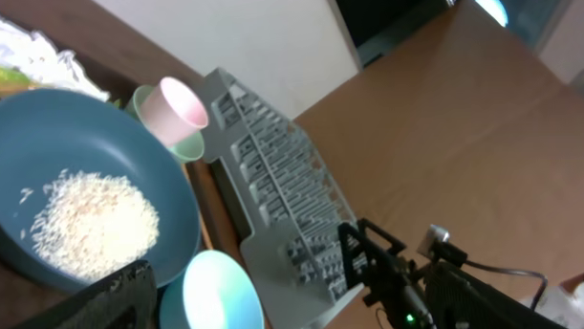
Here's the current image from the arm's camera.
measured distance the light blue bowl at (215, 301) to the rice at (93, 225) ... 0.16 m
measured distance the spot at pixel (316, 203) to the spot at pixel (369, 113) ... 0.41 m
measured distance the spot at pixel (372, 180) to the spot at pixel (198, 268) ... 0.78 m
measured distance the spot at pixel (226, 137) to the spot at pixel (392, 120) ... 0.68 m
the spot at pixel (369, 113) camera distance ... 1.07 m
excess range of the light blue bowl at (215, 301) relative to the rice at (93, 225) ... 0.08 m
